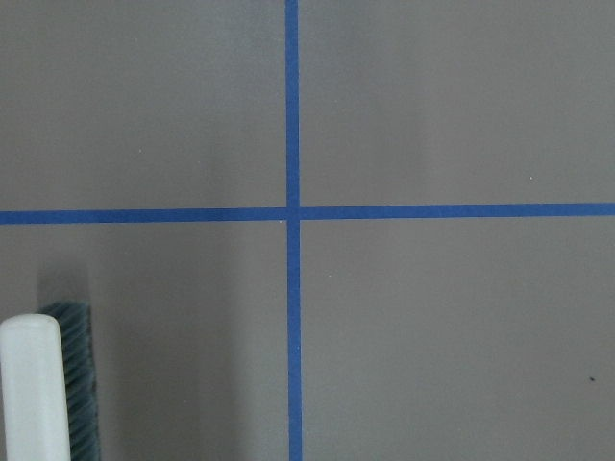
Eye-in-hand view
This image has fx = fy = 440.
measured depth of the point at x=24, y=71 ... 13 in
the brush seen at x=38, y=384 distance from the point at x=581, y=304 ... 15 in
